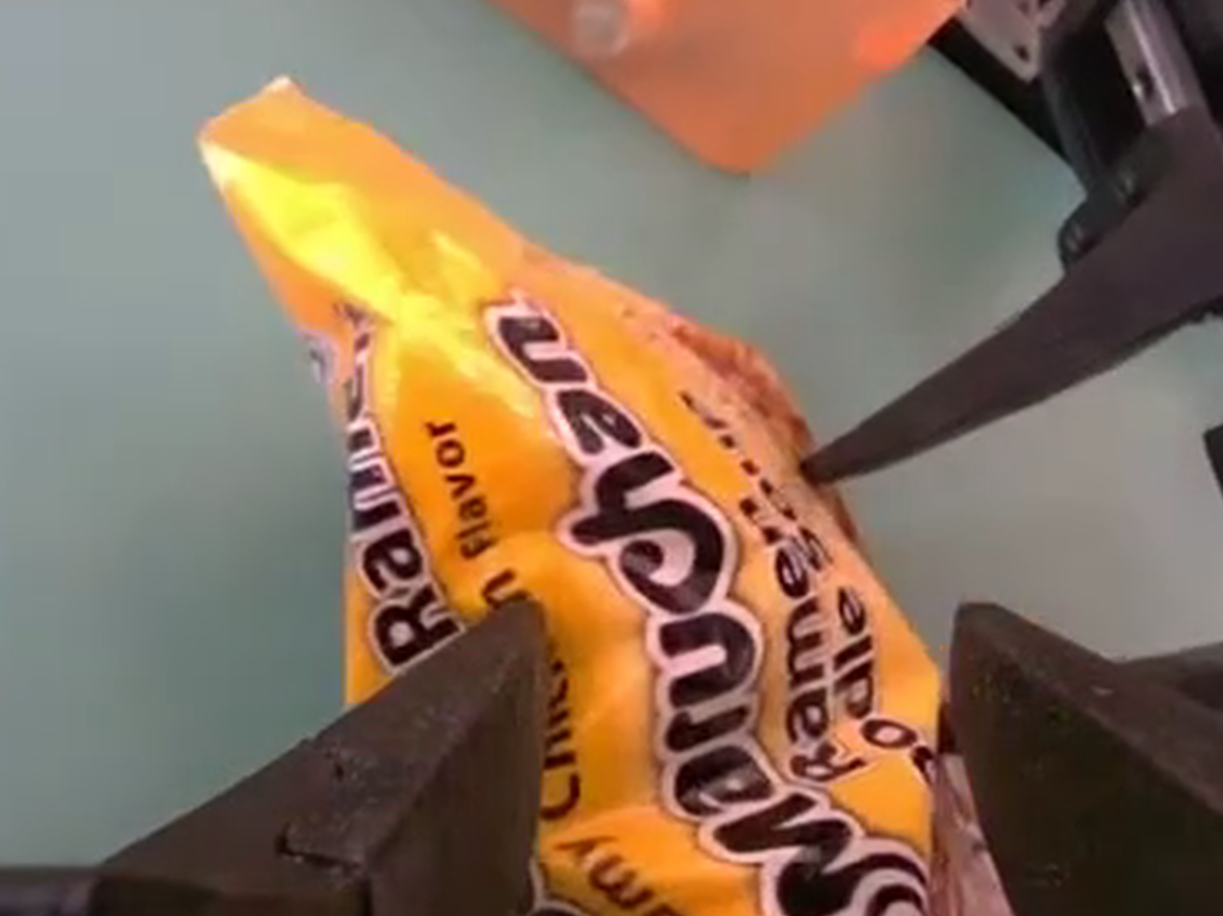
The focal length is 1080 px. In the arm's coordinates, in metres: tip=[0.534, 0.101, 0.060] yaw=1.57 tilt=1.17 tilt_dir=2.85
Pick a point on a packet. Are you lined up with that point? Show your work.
Packet: pixel (618, 547)
Where the gripper would land if lowered vertically: (521, 814)
Error right in the picture ≈ -0.018 m (measured in the arm's xy plane; from this camera angle, the point appears right of the landing spot)
Error up in the picture ≈ 0.003 m
Picture right, in the arm's axes = (cos(yaw), sin(yaw)) = (cos(1.57), sin(1.57)) = (0.001, 1.000)
Picture up, in the arm's axes = (-sin(yaw), cos(yaw)) = (-1.000, 0.001)
Move = error right · picture right + error up · picture up = -0.018 · (0.001, 1.000) + 0.003 · (-1.000, 0.001) = (-0.003, -0.018) m
Target = tip + move = (0.534, 0.101) + (-0.003, -0.018) = (0.531, 0.083) m
Distance to move = √((-0.003)² + (-0.018)²) = 0.018 m
Lined up (within 0.02 m)? 0.018 < 0.02, so yes
